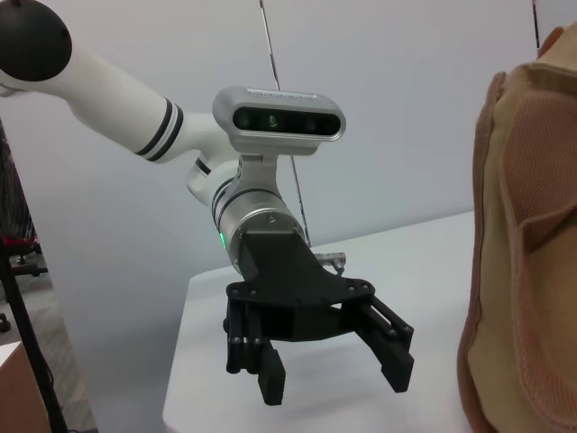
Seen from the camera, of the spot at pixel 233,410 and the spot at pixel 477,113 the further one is the spot at pixel 477,113.
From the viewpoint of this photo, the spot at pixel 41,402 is 147 centimeters away.
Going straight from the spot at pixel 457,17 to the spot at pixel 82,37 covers 53 centimeters.
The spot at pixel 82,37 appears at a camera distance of 75 centimeters.
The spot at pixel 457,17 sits 80 centimeters from the camera.
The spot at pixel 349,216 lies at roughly 84 centimeters from the camera.
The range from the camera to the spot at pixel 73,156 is 82 centimeters.
